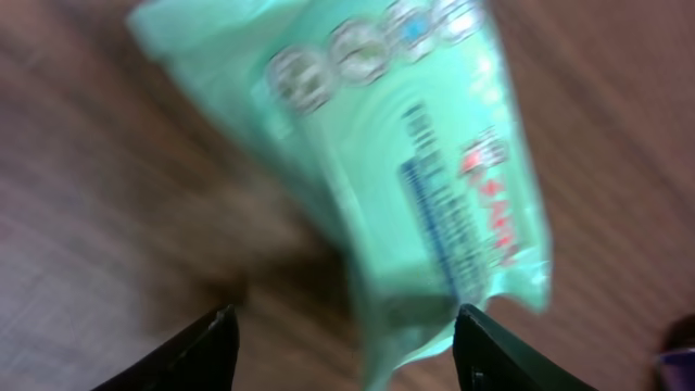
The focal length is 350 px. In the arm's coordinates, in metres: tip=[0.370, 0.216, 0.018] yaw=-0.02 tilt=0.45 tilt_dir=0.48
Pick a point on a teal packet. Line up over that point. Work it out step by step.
Teal packet: at (355, 87)
Going straight down, the gripper lands at: (315, 284)
Gap right in the image ≈ 0.004 m
Gap up in the image ≈ 0.061 m
Image right, in the arm's axes = (cos(yaw), sin(yaw)) = (cos(-0.02), sin(-0.02)) = (1.000, -0.020)
Image up, in the arm's axes = (-sin(yaw), cos(yaw)) = (0.020, 1.000)
Move = gap right * image right + gap up * image up = 0.004 * (1.000, -0.020) + 0.061 * (0.020, 1.000) = (0.005, 0.061) m
Target = tip + move = (0.370, 0.216) + (0.005, 0.061) = (0.375, 0.277) m
Distance to move = sqrt(0.005^2 + 0.061^2) = 0.061 m
Already lined up (within 0.02 m)? 0.061 >= 0.02, so no
